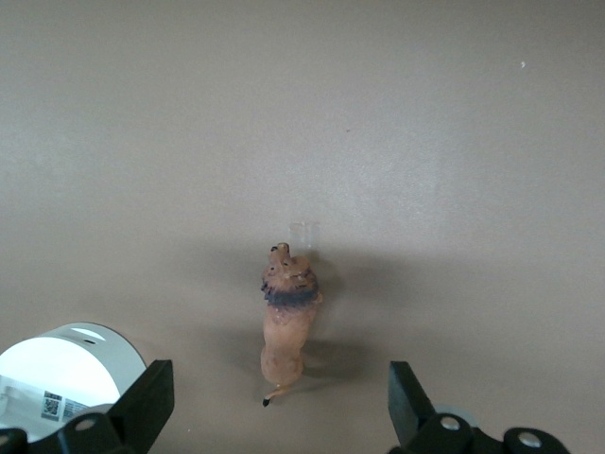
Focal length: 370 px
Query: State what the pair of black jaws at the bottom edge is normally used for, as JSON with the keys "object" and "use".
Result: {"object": "black gripper jaws", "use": "grasping and holding objects"}
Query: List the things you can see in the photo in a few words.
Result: Animal figurine, white round object, black gripper fingers
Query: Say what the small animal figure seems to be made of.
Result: It seems to be made of painted plastic or rubber.
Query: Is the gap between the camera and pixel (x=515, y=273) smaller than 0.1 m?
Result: no
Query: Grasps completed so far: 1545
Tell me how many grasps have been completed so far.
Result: So far, 1545 grasps have been completed.
